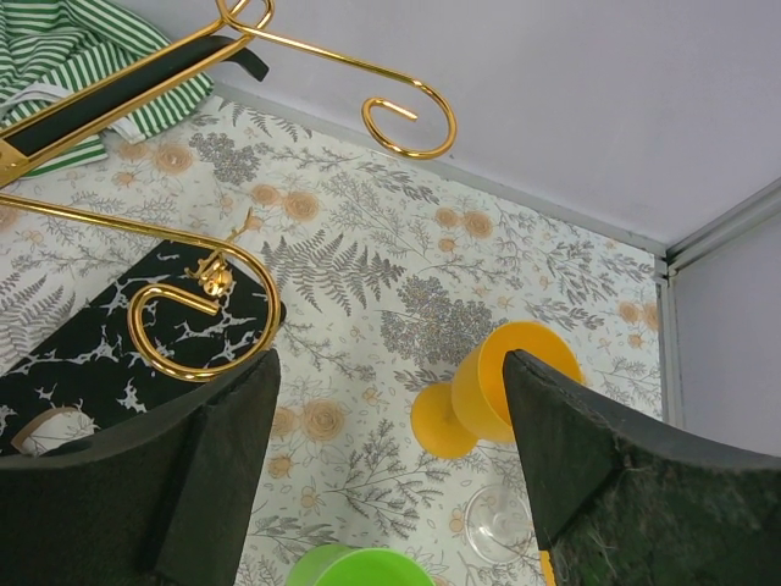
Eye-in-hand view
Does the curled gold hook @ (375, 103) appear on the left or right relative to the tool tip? My answer: left.
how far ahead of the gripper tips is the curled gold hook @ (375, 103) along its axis 6.2 inches in the pointing direction.
